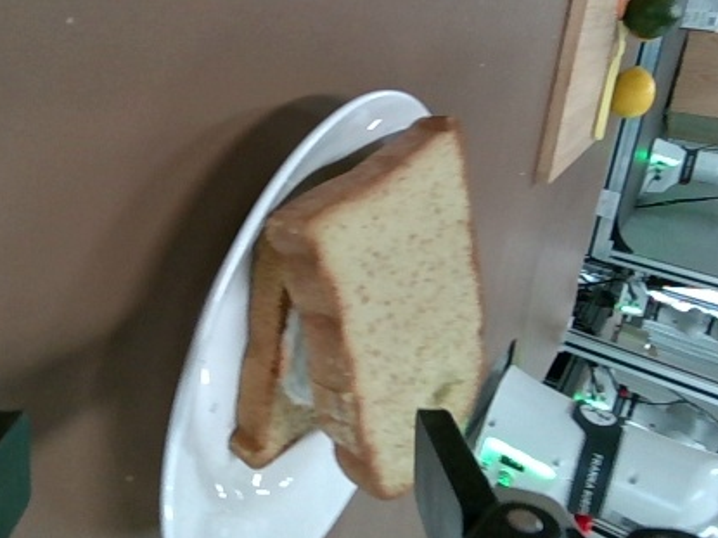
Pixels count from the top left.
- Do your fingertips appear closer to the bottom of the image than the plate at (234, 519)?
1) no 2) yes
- 1
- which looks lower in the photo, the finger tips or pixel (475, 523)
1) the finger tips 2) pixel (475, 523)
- 2
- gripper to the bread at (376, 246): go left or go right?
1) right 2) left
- 1
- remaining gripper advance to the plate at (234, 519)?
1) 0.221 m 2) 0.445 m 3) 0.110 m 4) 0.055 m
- 3
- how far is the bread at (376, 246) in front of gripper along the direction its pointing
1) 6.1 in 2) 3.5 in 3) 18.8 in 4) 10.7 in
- 2
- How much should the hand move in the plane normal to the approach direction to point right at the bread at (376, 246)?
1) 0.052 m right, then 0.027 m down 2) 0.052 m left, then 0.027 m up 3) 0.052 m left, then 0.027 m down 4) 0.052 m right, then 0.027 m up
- 4
